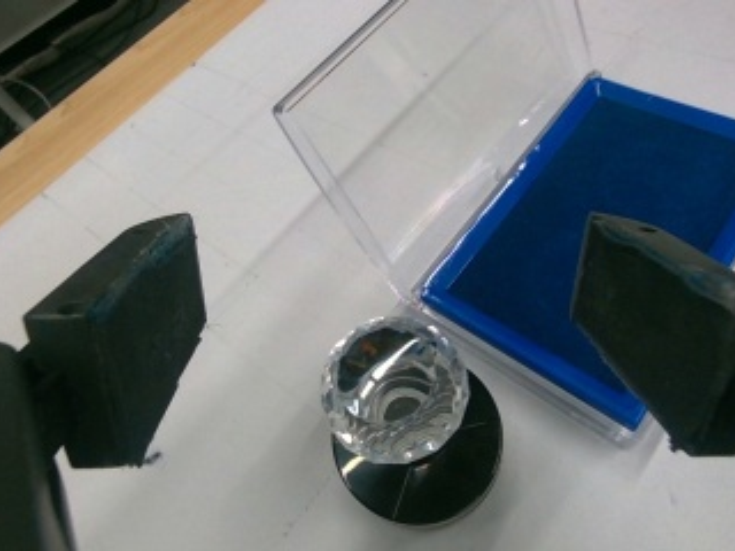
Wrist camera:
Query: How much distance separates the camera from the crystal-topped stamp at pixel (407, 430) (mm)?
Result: 113
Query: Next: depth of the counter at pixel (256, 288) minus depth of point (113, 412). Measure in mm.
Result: 146
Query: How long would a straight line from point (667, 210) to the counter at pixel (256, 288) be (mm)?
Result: 165
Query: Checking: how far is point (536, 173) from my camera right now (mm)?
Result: 201
